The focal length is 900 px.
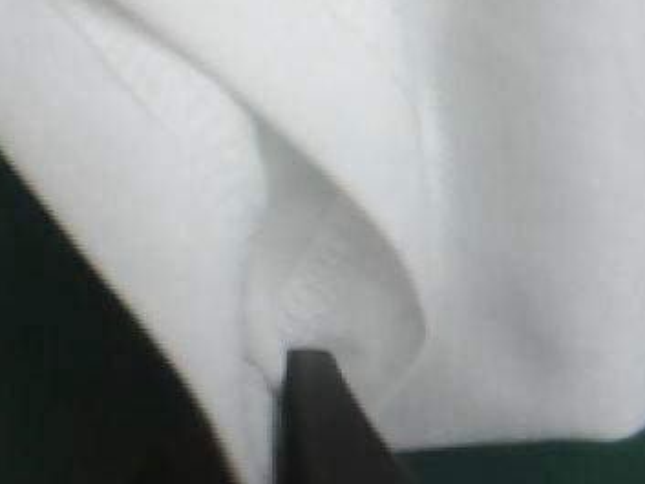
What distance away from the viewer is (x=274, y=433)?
0.360 feet

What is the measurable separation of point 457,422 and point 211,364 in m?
0.04

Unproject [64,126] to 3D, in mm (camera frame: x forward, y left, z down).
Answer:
(107, 31, -14)

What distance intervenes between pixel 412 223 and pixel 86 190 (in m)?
0.04

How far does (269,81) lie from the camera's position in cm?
11.4

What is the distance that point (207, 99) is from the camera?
113 millimetres

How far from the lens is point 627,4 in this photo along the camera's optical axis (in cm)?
12.2

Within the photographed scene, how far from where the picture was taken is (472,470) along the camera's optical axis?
0.14 m

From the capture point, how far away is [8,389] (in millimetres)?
125

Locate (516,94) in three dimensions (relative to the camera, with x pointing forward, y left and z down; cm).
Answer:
(12.4, -2.6, -2.0)

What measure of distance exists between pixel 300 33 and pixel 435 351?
0.05 meters

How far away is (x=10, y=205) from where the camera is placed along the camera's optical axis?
0.385 ft

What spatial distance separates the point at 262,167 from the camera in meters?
0.12

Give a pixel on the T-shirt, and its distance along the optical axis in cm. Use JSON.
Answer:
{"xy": [516, 59], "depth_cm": 12.2}

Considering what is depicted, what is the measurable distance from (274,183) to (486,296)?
3.5 cm
